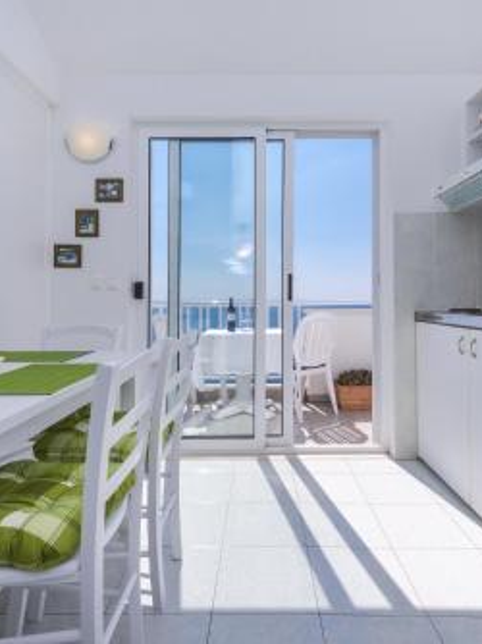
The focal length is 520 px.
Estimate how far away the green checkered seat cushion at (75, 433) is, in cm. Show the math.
Edge pixels: (34, 439), (136, 439)
True span ≈ 33.3 cm
Apparent span = 136 - 34 = 102 px
Depth = focal length · true span / apparent span = 520 · 33.3 / 102 = 169.8 cm
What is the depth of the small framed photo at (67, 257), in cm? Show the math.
Edge pixels: (52, 255), (82, 255)
True span ≈ 19.2 cm
Apparent span = 82 - 52 = 30 px
Depth = focal length · true span / apparent span = 520 · 19.2 / 30 = 332.8 cm
